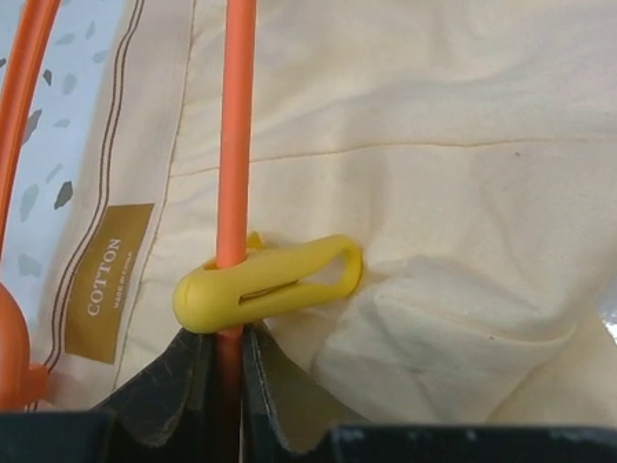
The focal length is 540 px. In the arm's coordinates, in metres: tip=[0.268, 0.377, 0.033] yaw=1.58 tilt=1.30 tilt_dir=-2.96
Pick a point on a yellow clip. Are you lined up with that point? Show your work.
Yellow clip: at (215, 299)
Spot straight below the gripper: (251, 334)
Gap right in the picture ≈ 0.020 m, ignoring height (the point only appears left of the landing spot because of the viewpoint)
Gap up in the picture ≈ -0.005 m, ignoring height (the point only appears above the landing spot because of the viewpoint)
Picture right, in the arm's axes = (cos(yaw), sin(yaw)) = (cos(1.58), sin(1.58)) = (-0.009, 1.000)
Picture up, in the arm's axes = (-sin(yaw), cos(yaw)) = (-1.000, -0.009)
Move = gap right * picture right + gap up * picture up = 0.020 * (-0.009, 1.000) + (-0.005) * (-1.000, -0.009) = (0.005, 0.020) m
Goal = tip + move = (0.268, 0.377) + (0.005, 0.020) = (0.273, 0.397) m
Length of the move = sqrt(0.005^2 + 0.020^2) = 0.021 m
Lined up (within 0.02 m)? 0.021 >= 0.02, so no
